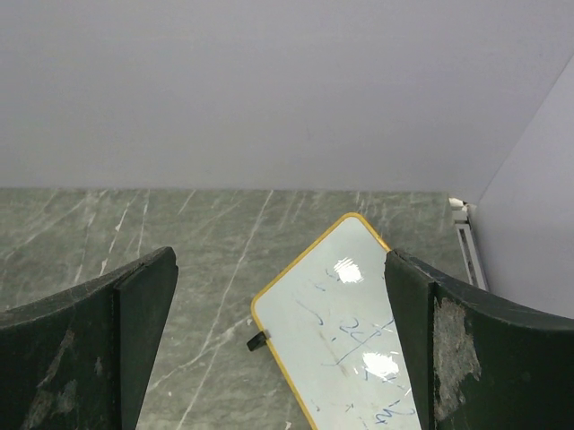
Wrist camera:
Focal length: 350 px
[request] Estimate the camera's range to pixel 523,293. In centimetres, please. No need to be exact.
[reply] 49 centimetres.
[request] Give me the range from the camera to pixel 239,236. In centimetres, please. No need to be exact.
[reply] 61 centimetres.
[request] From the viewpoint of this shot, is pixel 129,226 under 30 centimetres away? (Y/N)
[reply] N.
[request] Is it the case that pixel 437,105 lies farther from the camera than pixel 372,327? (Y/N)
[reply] Y.
